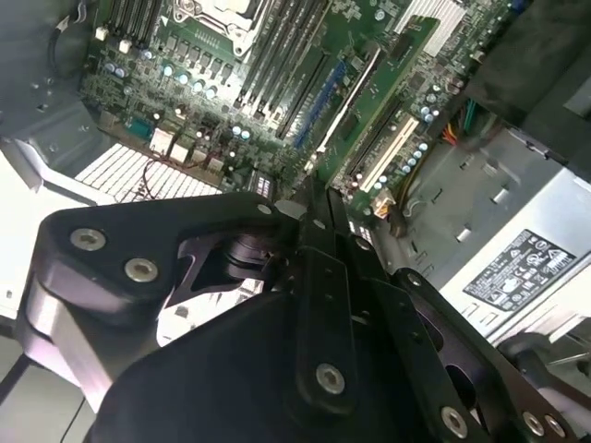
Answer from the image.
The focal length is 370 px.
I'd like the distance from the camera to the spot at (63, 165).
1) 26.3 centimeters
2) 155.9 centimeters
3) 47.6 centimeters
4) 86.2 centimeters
1)
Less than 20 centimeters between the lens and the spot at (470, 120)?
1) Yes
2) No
2)
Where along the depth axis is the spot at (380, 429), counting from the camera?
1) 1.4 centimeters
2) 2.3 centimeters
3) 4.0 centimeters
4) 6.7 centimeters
4)
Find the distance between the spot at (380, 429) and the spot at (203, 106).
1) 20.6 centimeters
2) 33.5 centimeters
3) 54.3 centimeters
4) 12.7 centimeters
2)
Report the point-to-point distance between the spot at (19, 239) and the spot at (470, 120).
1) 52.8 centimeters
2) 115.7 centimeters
1)
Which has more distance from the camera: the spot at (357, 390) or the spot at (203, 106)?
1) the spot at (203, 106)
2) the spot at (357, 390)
1)
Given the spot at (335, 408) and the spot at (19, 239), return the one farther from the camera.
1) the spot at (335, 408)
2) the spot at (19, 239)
2)
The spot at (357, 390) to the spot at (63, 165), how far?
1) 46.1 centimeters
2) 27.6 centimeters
2)
